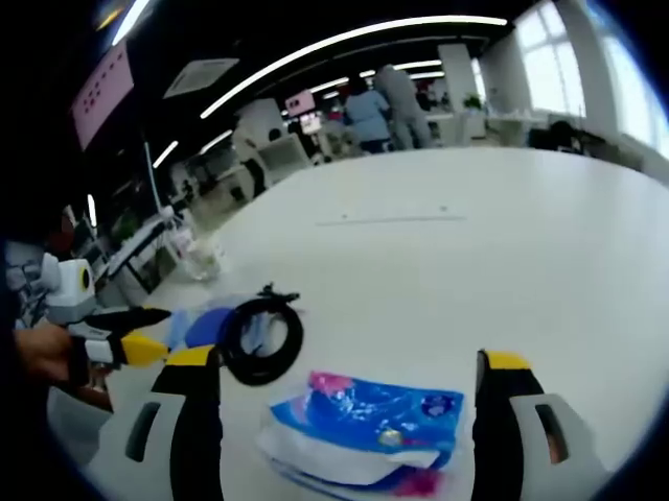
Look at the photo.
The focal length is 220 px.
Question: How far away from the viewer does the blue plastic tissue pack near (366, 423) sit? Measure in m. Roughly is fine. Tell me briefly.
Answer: Depth: 0.13 m.

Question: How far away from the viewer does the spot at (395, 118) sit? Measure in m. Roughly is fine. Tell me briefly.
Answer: Depth: 2.08 m.

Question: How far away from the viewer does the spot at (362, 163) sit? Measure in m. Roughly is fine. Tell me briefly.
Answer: Depth: 0.83 m.

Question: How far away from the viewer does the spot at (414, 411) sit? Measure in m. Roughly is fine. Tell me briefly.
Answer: Depth: 0.13 m.

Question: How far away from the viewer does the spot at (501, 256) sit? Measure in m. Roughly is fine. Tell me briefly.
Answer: Depth: 0.24 m.

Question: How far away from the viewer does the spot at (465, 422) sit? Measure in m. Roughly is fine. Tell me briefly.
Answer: Depth: 0.11 m.

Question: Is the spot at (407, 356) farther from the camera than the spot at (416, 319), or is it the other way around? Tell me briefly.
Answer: I think the spot at (416, 319).

